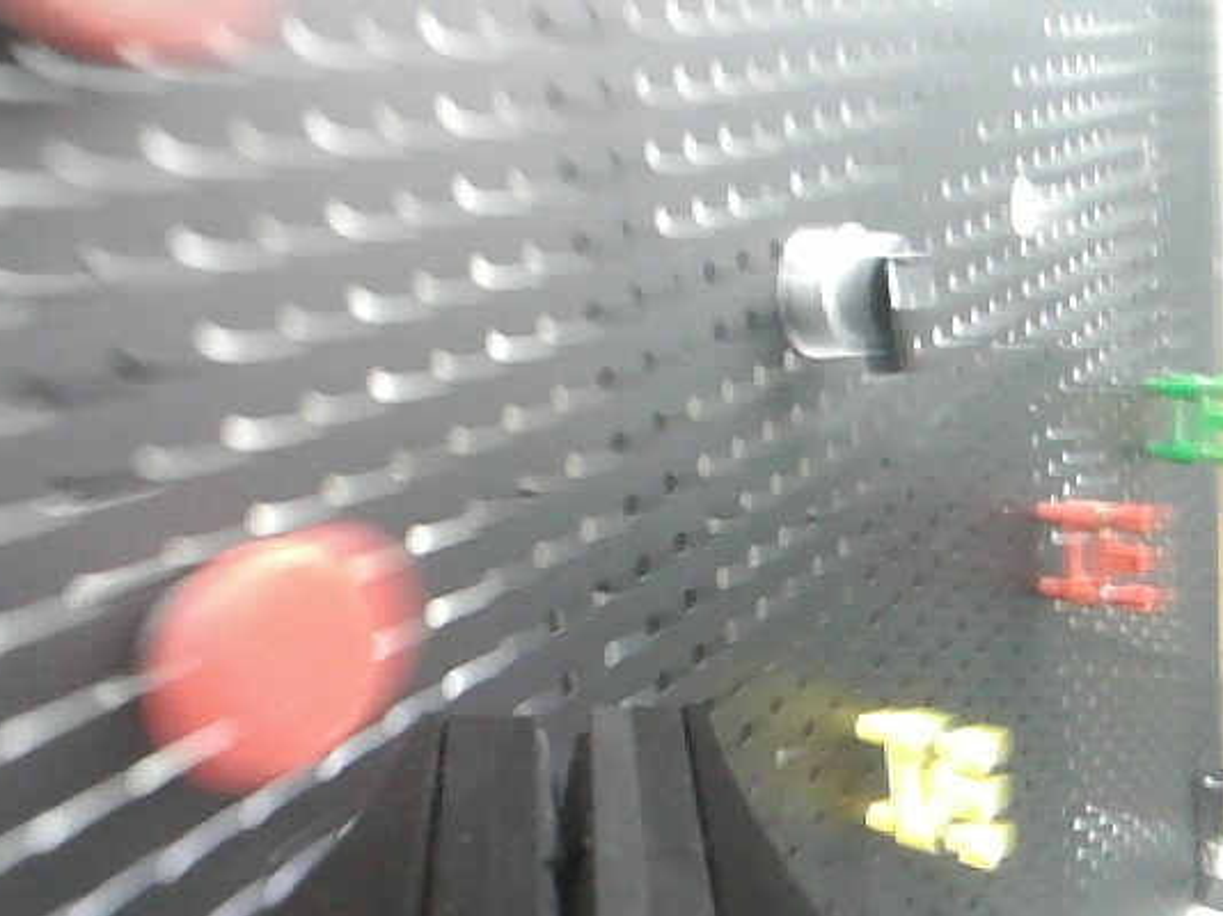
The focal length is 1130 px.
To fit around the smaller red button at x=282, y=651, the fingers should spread 4 centimeters.
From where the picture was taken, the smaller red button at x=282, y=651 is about 18 centimeters away.
